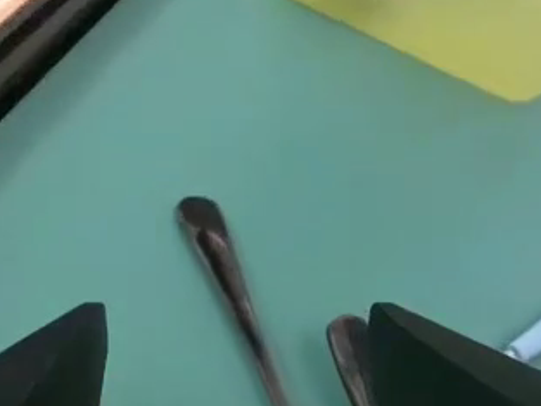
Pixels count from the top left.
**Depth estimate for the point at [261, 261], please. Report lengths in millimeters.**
~213 millimeters

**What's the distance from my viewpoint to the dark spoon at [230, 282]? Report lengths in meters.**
~0.197 meters

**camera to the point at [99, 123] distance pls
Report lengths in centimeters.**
~21.7 centimeters

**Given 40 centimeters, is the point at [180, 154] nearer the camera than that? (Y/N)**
Y

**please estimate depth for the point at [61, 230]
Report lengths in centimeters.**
~19.0 centimeters

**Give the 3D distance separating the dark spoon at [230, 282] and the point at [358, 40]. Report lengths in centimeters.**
~16.0 centimeters

